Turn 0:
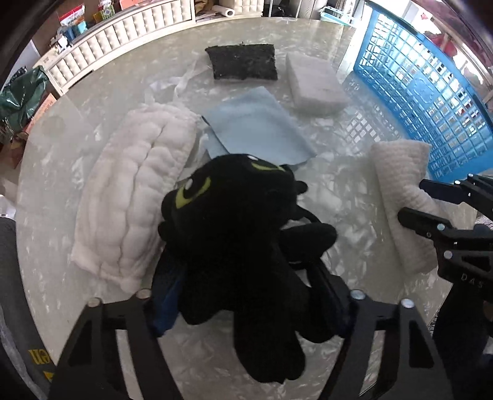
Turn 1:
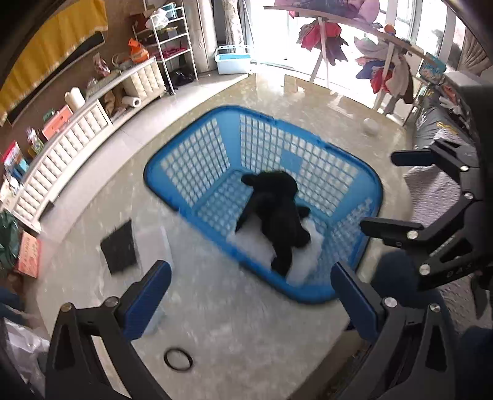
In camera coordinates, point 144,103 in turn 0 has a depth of 0.14 m.
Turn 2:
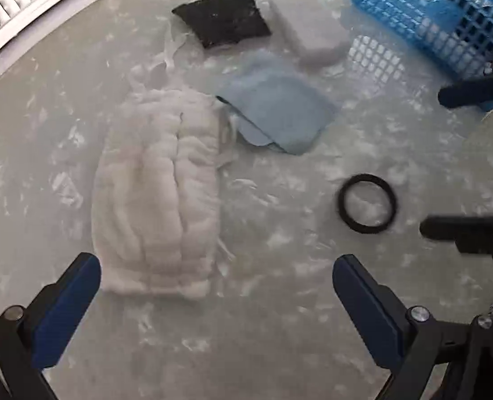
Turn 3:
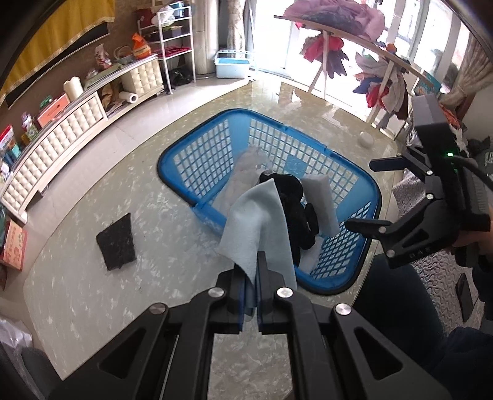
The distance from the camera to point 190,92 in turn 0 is 0.14 m.
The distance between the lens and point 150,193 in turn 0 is 0.11 m.
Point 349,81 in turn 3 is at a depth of 1.24 m.
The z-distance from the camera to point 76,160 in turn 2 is 0.19 m.
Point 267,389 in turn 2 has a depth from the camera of 0.15 m.
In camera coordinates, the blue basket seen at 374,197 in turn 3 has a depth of 0.21 m.
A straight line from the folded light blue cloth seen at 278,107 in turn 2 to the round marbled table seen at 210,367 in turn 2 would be 0.19 m long.
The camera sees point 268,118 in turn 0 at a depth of 0.13 m.
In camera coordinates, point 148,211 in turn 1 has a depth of 0.33 m.
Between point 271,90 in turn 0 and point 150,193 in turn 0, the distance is 0.13 m.
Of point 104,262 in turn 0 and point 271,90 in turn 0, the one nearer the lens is point 104,262 in turn 0.
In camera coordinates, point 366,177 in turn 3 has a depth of 0.22 m.
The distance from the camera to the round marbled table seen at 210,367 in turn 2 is 0.16 m.
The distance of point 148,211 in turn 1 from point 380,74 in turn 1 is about 0.99 m.
